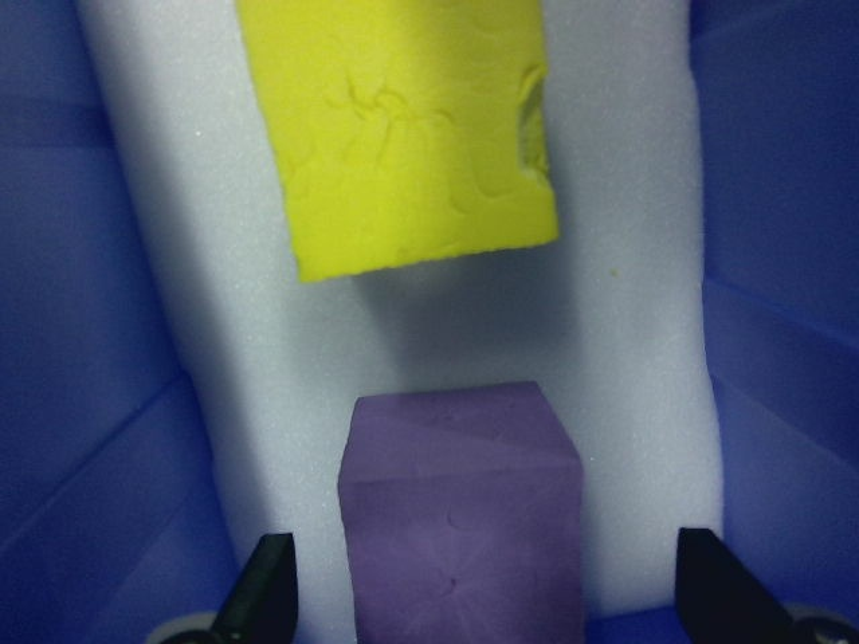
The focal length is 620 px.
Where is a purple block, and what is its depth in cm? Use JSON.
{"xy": [463, 517], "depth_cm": 15.2}
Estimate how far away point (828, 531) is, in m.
0.16
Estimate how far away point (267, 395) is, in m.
0.21
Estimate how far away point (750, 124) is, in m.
0.16
